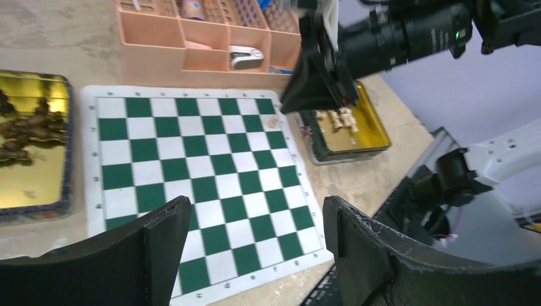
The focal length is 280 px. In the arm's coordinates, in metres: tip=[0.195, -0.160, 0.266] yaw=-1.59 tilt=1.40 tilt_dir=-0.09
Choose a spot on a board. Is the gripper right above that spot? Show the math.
Board: at (177, 141)
Spot straight below the gripper: (185, 270)
Gap right in the image ~ -0.042 m
Gap up in the image ~ 0.181 m
Image right, in the arm's axes = (cos(yaw), sin(yaw)) = (cos(-1.59), sin(-1.59)) = (-0.019, -1.000)
Image up, in the arm's axes = (-sin(yaw), cos(yaw)) = (1.000, -0.019)
Move = gap right * image right + gap up * image up = -0.042 * (-0.019, -1.000) + 0.181 * (1.000, -0.019) = (0.182, 0.039) m
Goal = tip + move = (0.195, -0.160) + (0.182, 0.039) = (0.377, -0.121) m
Distance to move = sqrt(0.182**2 + 0.039**2) = 0.186 m
Lined up (within 0.02 m)? 0.186 >= 0.02, so no
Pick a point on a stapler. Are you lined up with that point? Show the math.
Stapler: at (247, 57)
Spot straight below the gripper: (185, 270)
Gap right in the image ~ 0.039 m
Gap up in the image ~ 0.354 m
Image right, in the arm's axes = (cos(yaw), sin(yaw)) = (cos(-1.59), sin(-1.59)) = (-0.019, -1.000)
Image up, in the arm's axes = (-sin(yaw), cos(yaw)) = (1.000, -0.019)
Move = gap right * image right + gap up * image up = 0.039 * (-0.019, -1.000) + 0.354 * (1.000, -0.019) = (0.353, -0.046) m
Goal = tip + move = (0.195, -0.160) + (0.353, -0.046) = (0.548, -0.206) m
Distance to move = sqrt(0.353**2 + (-0.046)**2) = 0.356 m
Lined up (within 0.02 m)? 0.356 >= 0.02, so no
